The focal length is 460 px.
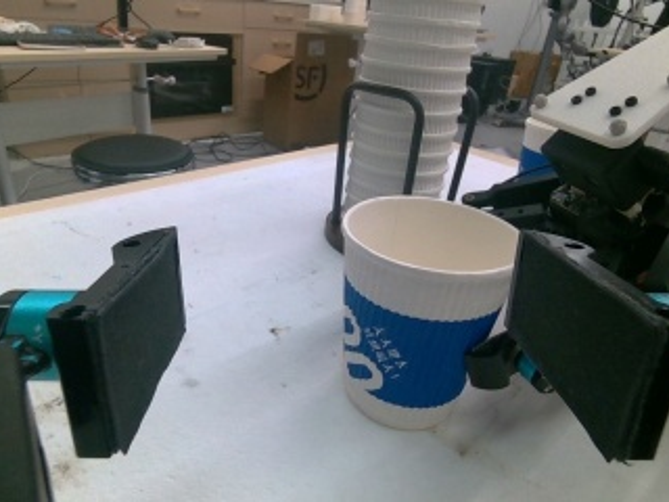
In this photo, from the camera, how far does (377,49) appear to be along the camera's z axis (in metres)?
0.308

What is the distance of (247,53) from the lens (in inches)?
110.48

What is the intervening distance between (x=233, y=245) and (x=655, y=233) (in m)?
0.267

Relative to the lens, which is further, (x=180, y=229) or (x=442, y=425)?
(x=180, y=229)

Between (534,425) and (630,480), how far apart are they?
0.042 meters

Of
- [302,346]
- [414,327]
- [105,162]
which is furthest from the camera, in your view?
[105,162]

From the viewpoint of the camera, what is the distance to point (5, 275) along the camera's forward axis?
28.8cm

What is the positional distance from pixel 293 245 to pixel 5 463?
324 millimetres

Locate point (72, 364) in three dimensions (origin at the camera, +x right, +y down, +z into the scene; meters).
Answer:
(-0.039, 0.017, 0.065)

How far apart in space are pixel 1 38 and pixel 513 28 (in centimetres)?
379.4

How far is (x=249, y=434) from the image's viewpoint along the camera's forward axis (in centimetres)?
20.5

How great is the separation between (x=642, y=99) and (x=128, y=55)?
147.7 centimetres

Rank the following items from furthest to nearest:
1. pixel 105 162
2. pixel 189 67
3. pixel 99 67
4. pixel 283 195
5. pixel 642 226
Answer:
pixel 189 67, pixel 99 67, pixel 105 162, pixel 283 195, pixel 642 226

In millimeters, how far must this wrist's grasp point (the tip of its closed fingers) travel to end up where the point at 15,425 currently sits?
76

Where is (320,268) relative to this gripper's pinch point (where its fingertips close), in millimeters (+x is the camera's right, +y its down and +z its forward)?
(-13, 6, 227)

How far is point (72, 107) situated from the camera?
170.0 cm

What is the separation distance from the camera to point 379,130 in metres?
0.325

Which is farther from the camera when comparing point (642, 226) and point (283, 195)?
point (283, 195)

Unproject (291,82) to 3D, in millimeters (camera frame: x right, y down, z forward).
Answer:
(-250, -963, 2580)

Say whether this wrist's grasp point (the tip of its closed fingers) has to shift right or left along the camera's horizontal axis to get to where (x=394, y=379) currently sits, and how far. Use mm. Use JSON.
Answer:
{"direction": "right", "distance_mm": 23}

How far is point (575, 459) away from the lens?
216mm

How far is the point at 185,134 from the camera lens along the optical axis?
2.752 m

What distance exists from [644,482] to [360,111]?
0.879ft

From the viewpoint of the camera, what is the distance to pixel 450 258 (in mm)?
231

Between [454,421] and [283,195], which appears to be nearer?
[454,421]

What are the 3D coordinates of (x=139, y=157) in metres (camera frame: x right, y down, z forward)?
(-0.512, -0.243, 1.152)

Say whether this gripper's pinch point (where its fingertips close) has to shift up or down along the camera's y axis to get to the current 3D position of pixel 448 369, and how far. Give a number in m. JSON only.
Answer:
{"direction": "down", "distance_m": 0.043}
